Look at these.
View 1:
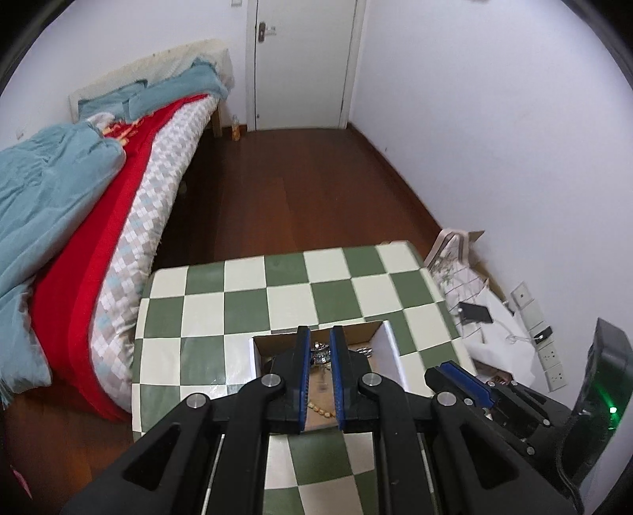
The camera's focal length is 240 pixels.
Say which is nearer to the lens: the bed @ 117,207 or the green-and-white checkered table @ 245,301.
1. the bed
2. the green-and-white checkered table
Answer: 2
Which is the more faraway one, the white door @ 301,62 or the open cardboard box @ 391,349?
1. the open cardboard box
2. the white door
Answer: 2
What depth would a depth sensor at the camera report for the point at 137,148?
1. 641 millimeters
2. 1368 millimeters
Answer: 1
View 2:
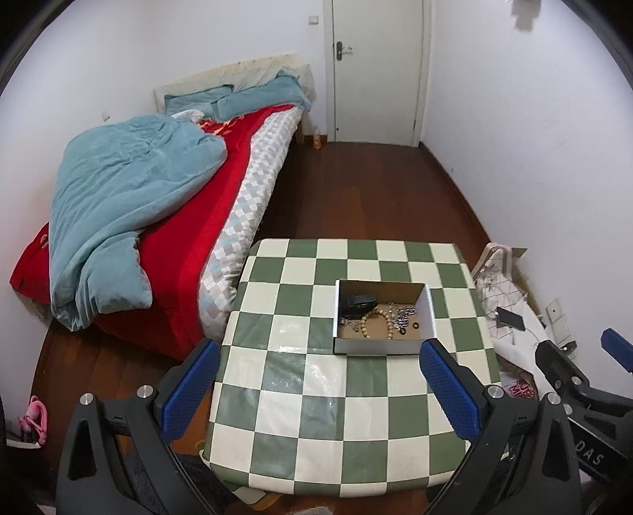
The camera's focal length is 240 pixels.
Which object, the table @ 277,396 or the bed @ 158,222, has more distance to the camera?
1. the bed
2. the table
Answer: 1
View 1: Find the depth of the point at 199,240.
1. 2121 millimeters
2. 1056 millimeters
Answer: 2
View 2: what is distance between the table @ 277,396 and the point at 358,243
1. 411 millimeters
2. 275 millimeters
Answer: 1
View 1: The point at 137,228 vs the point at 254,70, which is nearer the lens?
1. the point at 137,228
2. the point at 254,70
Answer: 1
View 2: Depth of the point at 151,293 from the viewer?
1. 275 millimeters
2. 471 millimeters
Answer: 2
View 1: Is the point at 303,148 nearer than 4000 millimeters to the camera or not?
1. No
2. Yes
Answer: 2
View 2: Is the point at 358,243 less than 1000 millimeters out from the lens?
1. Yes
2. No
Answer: 1
